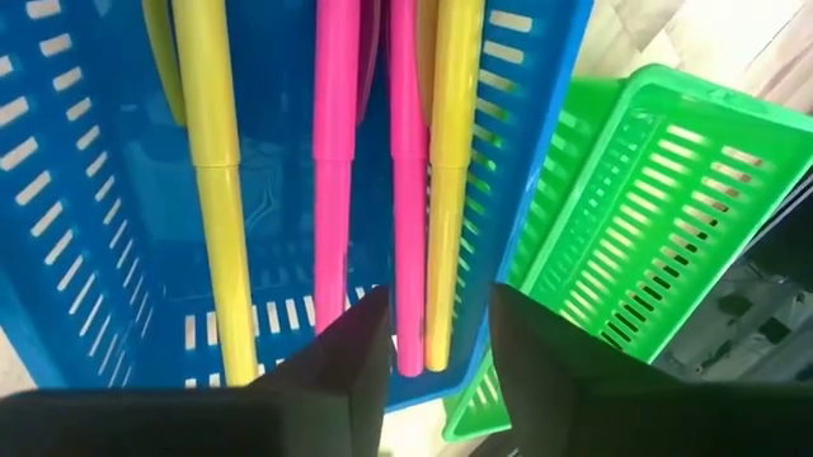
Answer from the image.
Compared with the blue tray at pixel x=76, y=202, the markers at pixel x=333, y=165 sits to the right in the photo.
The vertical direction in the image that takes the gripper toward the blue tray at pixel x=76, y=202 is up.
